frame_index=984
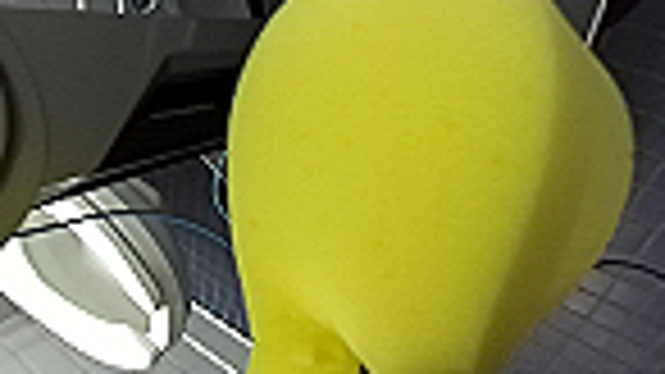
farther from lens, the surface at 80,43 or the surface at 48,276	the surface at 48,276
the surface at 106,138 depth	19.6 centimeters
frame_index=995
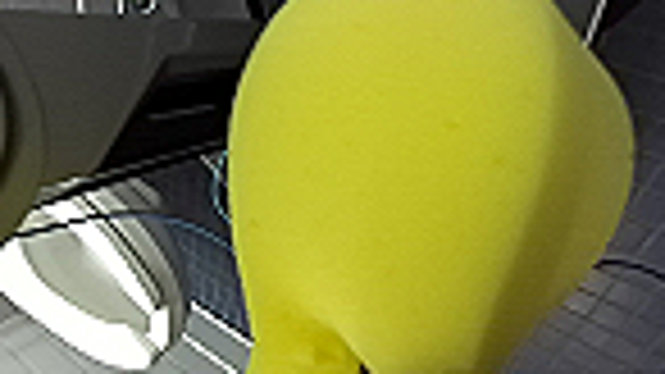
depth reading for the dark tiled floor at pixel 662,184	61.4 centimeters
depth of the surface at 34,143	13.9 centimeters
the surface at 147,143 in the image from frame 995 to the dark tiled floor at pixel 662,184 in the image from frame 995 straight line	72.8 centimeters
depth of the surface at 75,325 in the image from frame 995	83.1 centimeters
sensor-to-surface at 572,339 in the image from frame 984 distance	74.7 centimeters
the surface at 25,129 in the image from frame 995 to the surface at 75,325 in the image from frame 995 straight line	88.1 centimeters
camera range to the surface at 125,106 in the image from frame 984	20.6 centimeters
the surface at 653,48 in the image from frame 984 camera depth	57.1 centimeters
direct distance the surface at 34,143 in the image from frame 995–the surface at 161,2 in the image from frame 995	52.7 centimeters
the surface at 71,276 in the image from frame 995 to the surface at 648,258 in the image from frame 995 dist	110.6 centimeters
